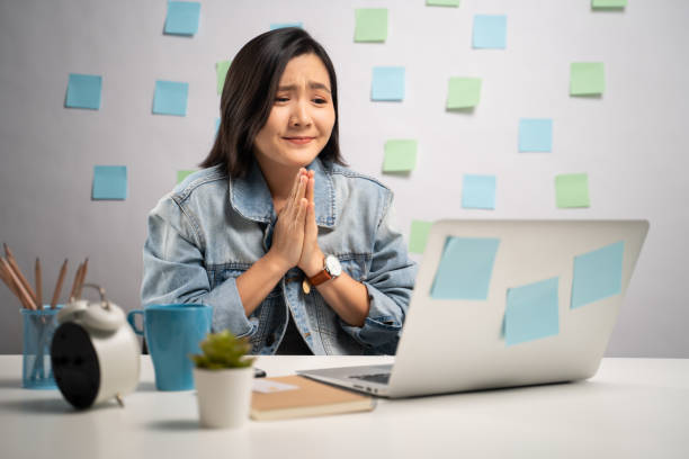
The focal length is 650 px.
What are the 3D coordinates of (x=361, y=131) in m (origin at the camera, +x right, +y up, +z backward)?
(0.06, 0.31, -2.07)

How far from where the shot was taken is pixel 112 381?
61 cm

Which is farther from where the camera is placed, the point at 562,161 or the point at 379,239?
the point at 562,161

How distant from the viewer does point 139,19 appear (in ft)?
6.60

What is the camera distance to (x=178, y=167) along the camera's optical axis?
2.01 meters

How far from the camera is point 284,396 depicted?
0.64m

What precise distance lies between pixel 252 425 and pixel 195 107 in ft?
5.24

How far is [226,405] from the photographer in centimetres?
55

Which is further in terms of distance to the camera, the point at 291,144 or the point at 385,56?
the point at 385,56

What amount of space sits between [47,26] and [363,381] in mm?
1745

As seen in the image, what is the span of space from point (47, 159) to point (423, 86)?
1.19 m

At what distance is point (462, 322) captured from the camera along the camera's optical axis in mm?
660

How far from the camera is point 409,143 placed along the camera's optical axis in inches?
81.7

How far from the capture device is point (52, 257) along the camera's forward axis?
6.51 feet

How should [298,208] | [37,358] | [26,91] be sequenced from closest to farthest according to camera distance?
[37,358] < [298,208] < [26,91]

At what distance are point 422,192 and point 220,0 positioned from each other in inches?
34.5

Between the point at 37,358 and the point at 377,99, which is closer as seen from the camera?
the point at 37,358

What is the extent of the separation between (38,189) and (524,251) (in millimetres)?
1728

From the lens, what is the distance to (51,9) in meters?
1.97

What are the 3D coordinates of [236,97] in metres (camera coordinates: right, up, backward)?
(-0.23, 0.28, -1.38)

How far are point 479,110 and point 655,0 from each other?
676mm

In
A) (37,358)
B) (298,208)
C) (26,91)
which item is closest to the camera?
(37,358)

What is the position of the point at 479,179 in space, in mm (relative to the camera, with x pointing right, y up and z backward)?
(432, 161, -2094)
